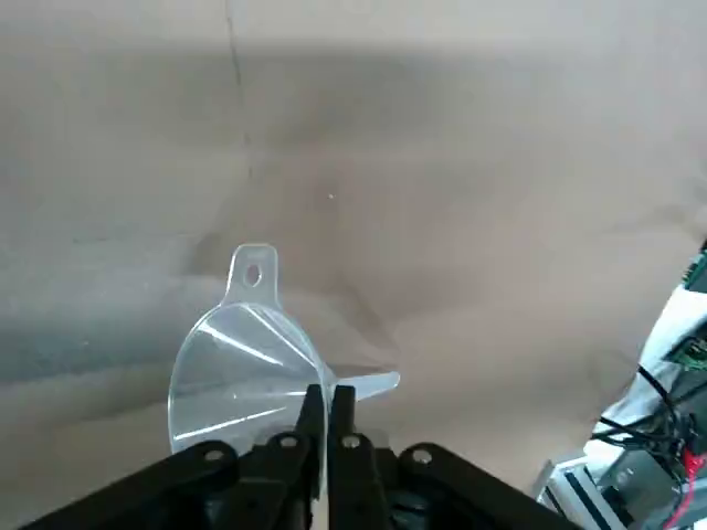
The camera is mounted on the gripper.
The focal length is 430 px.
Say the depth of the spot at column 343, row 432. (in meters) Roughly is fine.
roughly 0.12 m
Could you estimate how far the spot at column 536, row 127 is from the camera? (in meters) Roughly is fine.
roughly 0.20 m
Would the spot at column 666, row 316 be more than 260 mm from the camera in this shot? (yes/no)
yes
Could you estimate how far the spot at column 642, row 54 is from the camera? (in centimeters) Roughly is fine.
roughly 20 cm
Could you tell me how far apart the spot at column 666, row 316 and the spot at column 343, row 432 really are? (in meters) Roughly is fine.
roughly 0.34 m
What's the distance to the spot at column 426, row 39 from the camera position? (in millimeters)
roughly 168 mm
